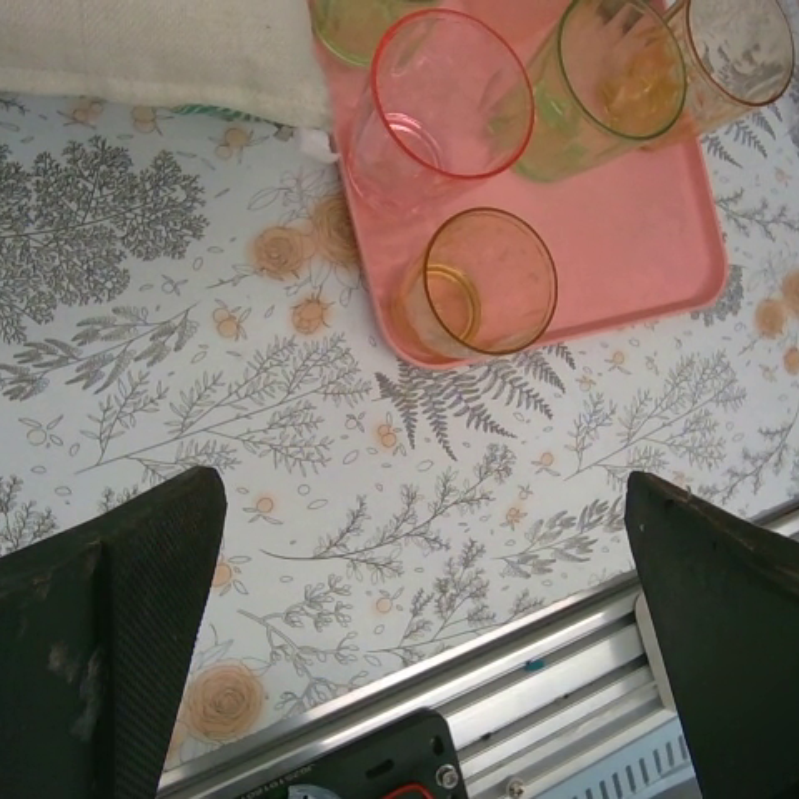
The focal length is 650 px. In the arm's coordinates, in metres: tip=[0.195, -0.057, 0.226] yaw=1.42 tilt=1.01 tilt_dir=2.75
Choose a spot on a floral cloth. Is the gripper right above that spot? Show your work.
Floral cloth: at (129, 295)
Where the gripper would land: (284, 472)
Offset right in the picture ≈ -0.082 m
Offset up in the picture ≈ 0.092 m
Picture right, in the arm's axes = (cos(yaw), sin(yaw)) = (cos(1.42), sin(1.42)) = (0.150, 0.989)
Picture up, in the arm's axes = (-sin(yaw), cos(yaw)) = (-0.989, 0.150)
Move = offset right · picture right + offset up · picture up = -0.082 · (0.150, 0.989) + 0.092 · (-0.989, 0.150) = (-0.103, -0.067) m
Goal = tip + move = (0.195, -0.057) + (-0.103, -0.067) = (0.092, -0.124) m
Length of the move = √((-0.103)² + (-0.067)²) = 0.123 m
Lined up (within 0.02 m)? 0.123 ≥ 0.02, so no
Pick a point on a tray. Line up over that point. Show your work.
Tray: at (631, 233)
Where the gripper would land: (284, 472)
Offset right in the picture ≈ 0.234 m
Offset up in the picture ≈ 0.162 m
Picture right, in the arm's axes = (cos(yaw), sin(yaw)) = (cos(1.42), sin(1.42)) = (0.150, 0.989)
Picture up, in the arm's axes = (-sin(yaw), cos(yaw)) = (-0.989, 0.150)
Move = offset right · picture right + offset up · picture up = 0.234 · (0.150, 0.989) + 0.162 · (-0.989, 0.150) = (-0.125, 0.256) m
Goal = tip + move = (0.195, -0.057) + (-0.125, 0.256) = (0.070, 0.199) m
Length of the move = √((-0.125)² + 0.256²) = 0.285 m
Already lined up (within 0.02 m)? 0.285 ≥ 0.02, so no
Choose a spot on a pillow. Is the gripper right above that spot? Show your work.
Pillow: at (228, 54)
Where the gripper would land: (284, 472)
Offset right in the picture ≈ -0.040 m
Offset up in the picture ≈ 0.179 m
Picture right, in the arm's axes = (cos(yaw), sin(yaw)) = (cos(1.42), sin(1.42)) = (0.150, 0.989)
Picture up, in the arm's axes = (-sin(yaw), cos(yaw)) = (-0.989, 0.150)
Move = offset right · picture right + offset up · picture up = -0.040 · (0.150, 0.989) + 0.179 · (-0.989, 0.150) = (-0.183, -0.013) m
Goal = tip + move = (0.195, -0.057) + (-0.183, -0.013) = (0.012, -0.070) m
Length of the move = √((-0.183)² + (-0.013)²) = 0.183 m
Lined up (within 0.02 m)? 0.183 ≥ 0.02, so no
